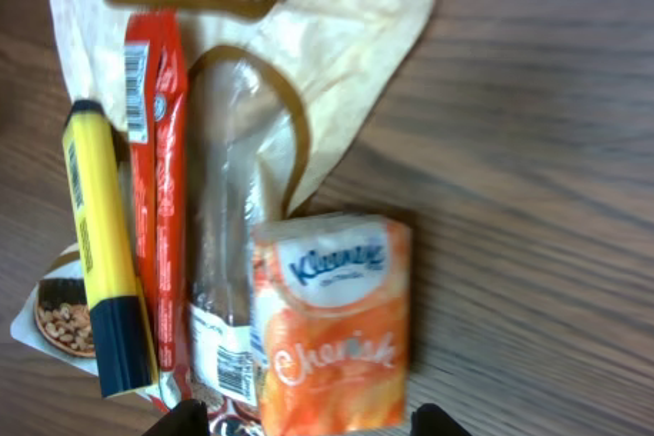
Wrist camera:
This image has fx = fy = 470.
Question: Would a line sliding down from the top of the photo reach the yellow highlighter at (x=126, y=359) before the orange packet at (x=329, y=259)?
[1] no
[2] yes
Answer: 1

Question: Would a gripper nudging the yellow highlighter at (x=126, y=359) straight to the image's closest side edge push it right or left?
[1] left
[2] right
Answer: 1

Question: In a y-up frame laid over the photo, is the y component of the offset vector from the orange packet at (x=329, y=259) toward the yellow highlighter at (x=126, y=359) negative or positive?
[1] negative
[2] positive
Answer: 1

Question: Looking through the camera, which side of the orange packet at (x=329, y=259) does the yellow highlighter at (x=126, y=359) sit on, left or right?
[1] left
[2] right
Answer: 1

